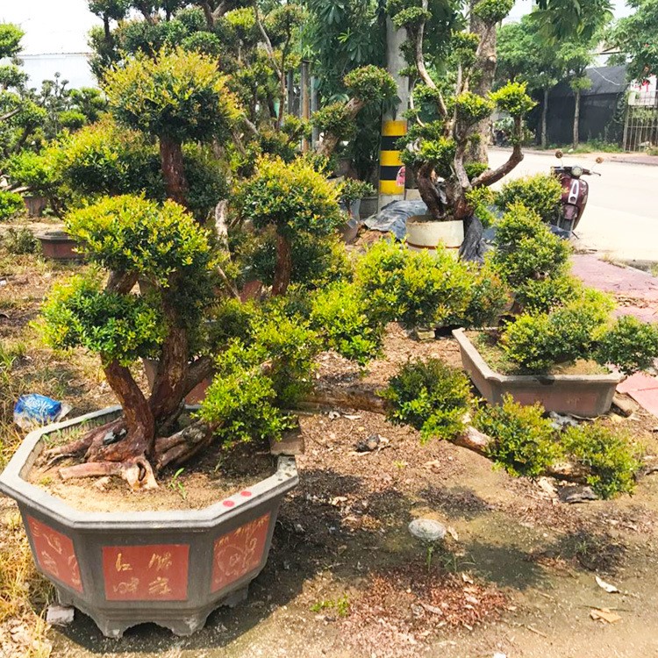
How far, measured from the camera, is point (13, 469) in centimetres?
277

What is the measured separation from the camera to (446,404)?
9.33ft

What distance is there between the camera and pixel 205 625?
109 inches

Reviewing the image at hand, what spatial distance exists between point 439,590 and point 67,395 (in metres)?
3.20

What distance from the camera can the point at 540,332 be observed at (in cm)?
436

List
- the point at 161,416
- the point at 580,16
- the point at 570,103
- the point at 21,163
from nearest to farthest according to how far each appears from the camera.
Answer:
the point at 161,416 → the point at 21,163 → the point at 580,16 → the point at 570,103

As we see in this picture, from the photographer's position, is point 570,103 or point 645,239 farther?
point 570,103

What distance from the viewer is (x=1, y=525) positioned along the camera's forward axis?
3.39 meters

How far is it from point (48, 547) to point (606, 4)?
11.6 m

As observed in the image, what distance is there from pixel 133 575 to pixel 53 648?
19.0 inches

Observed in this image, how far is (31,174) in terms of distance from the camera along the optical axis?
579 centimetres

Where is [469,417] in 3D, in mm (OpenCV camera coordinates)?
(899, 563, 4238)

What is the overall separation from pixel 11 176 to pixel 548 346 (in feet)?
16.1

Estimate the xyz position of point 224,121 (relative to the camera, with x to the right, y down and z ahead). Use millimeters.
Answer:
(-419, -830, 2656)

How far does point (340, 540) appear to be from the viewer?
3.38 metres

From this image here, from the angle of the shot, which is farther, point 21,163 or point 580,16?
point 580,16

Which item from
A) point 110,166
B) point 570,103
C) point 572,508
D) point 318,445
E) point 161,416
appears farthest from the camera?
point 570,103

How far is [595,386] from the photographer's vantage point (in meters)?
4.74

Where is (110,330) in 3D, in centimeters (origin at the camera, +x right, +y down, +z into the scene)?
(-82, 0, 249)

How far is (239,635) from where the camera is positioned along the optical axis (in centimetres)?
271

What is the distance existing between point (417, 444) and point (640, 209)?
11932 mm

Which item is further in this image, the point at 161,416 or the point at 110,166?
the point at 161,416

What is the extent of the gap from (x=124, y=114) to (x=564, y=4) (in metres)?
9.75
